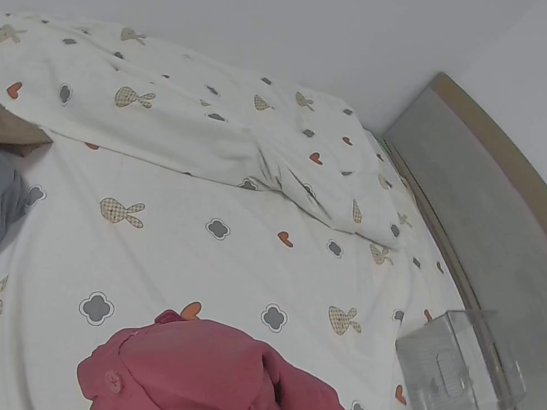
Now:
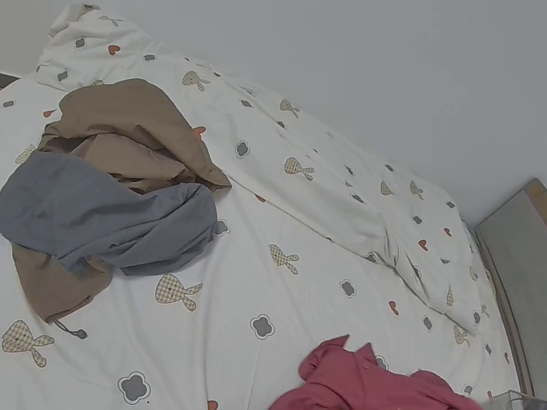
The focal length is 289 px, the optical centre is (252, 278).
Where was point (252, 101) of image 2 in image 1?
[81, 37]
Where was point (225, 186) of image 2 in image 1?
[41, 144]
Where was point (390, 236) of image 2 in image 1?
[265, 153]
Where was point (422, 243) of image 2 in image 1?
[314, 157]
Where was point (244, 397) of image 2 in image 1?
[84, 408]
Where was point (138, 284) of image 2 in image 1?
out of view
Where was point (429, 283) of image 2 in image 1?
[327, 201]
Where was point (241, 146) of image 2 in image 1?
[63, 91]
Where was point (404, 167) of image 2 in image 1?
[288, 80]
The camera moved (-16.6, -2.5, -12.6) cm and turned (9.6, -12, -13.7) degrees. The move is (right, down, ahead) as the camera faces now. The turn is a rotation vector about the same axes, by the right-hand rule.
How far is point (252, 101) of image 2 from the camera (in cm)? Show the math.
Match in image 1: (81, 37)
Lens distortion: too large to triangulate
Estimated depth ≈ 83.7 cm
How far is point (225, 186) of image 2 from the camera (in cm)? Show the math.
Match in image 1: (41, 144)
Lens distortion: too large to triangulate
Estimated depth ≈ 67.2 cm
